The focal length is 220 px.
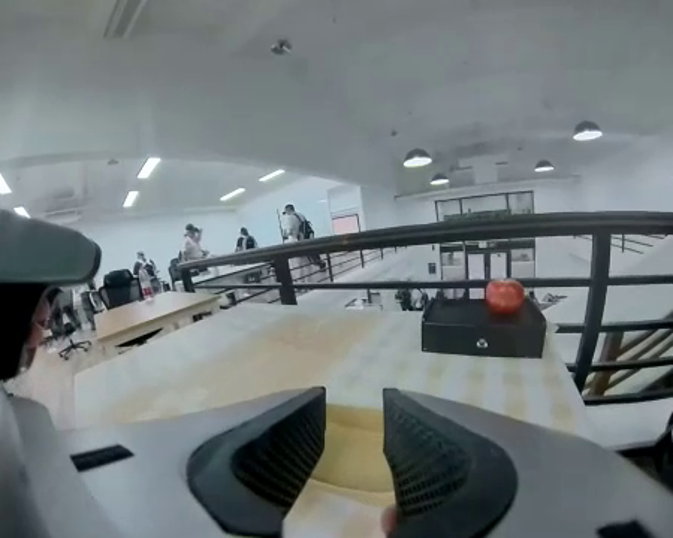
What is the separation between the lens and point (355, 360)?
1.524 ft

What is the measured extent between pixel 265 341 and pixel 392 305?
6725mm

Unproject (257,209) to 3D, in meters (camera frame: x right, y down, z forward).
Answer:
(-2.396, -1.806, 6.672)

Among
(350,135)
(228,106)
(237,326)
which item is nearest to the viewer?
(237,326)

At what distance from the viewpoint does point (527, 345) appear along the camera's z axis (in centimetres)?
33.1

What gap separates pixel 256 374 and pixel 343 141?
191.42 inches

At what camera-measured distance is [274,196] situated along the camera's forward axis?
6530mm

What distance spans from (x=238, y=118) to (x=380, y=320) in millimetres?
3116

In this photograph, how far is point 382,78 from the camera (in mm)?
3116

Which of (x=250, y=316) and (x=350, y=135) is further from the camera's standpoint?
(x=350, y=135)

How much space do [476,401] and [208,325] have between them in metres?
0.95

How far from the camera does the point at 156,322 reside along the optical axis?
1.15 meters

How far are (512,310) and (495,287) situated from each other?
57 millimetres

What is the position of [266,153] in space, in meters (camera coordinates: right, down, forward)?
(-0.990, -1.635, 2.970)

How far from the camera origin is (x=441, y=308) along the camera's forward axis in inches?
19.30

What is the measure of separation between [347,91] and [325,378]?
454.2 centimetres

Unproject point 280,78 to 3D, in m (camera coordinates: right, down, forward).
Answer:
(-0.887, -2.899, 2.859)

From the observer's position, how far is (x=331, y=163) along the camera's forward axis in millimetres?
4175

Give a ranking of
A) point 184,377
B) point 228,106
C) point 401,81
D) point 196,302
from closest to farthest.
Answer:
1. point 184,377
2. point 196,302
3. point 228,106
4. point 401,81

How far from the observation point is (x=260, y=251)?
4.351 ft

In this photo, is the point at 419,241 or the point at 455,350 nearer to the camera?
the point at 455,350

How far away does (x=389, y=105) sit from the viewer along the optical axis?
3824 mm

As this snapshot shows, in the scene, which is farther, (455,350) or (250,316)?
(250,316)
